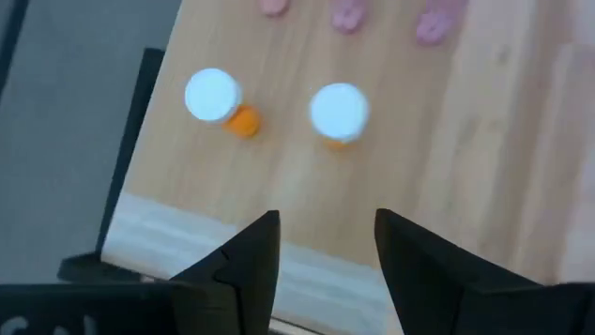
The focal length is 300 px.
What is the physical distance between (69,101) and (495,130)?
5.075 feet

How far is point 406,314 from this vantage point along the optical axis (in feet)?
0.269

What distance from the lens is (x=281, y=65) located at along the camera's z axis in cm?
21.0

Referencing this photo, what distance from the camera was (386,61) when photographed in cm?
20.3

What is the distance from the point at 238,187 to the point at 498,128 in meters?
0.295

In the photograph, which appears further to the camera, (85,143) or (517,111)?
(85,143)

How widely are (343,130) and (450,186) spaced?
24.4cm

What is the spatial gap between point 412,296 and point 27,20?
1.891m

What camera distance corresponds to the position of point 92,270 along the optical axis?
20.6 centimetres

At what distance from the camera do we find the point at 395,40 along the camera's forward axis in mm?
203

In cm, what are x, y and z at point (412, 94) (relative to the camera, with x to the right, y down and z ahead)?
(7.5, -4.8, 19.9)

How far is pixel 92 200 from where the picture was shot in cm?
123.9

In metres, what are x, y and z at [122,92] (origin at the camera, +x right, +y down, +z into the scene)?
(-0.732, -0.314, 1.271)

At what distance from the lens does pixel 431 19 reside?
20.1 centimetres

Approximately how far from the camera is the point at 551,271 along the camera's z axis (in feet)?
1.025

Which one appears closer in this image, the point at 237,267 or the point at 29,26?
the point at 237,267

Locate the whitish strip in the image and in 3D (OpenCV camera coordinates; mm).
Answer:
(175, 234), at (-83, 45, 206)

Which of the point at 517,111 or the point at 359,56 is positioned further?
the point at 517,111
